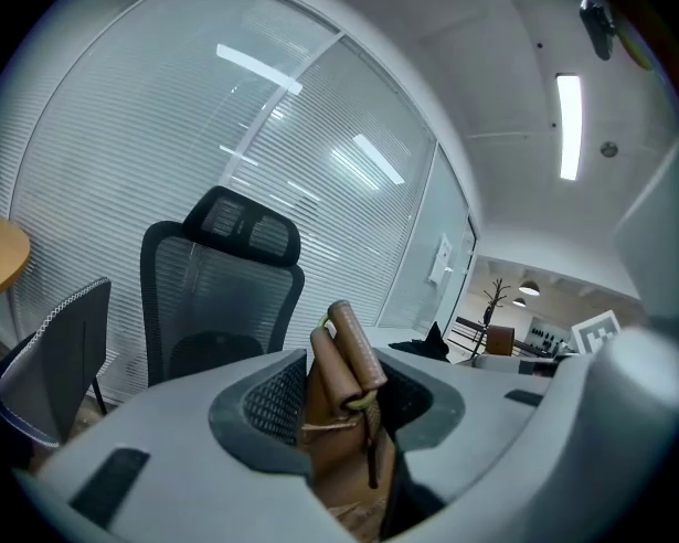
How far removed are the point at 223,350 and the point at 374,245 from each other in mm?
870

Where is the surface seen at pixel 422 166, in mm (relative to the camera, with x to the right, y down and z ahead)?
(630, -795, 1063)

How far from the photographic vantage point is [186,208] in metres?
0.421

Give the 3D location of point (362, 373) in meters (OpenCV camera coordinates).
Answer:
(0.013, 0.055, 0.081)

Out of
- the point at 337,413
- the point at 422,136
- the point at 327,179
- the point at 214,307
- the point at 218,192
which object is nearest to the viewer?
the point at 337,413

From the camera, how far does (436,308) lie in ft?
5.901

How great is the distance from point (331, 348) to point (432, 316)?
205.3cm

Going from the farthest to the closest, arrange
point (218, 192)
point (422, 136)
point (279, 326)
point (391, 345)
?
point (422, 136) → point (391, 345) → point (279, 326) → point (218, 192)

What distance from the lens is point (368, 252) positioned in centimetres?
94.0

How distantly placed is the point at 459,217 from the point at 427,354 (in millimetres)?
1666

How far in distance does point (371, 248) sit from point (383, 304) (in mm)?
427

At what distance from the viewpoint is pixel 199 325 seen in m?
0.377

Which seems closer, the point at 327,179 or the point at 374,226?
the point at 327,179

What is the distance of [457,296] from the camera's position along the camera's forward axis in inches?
92.65

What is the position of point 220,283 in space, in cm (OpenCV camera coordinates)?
(-35.2, 3.6, 42.9)

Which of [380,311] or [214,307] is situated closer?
[214,307]

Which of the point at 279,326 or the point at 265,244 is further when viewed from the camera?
the point at 279,326

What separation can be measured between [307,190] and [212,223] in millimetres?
415

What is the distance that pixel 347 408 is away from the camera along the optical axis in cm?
7.4

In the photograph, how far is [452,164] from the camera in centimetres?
128.4

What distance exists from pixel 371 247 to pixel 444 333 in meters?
2.403

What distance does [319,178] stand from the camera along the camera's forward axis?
2.207 ft

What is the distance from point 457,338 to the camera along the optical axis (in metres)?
2.868
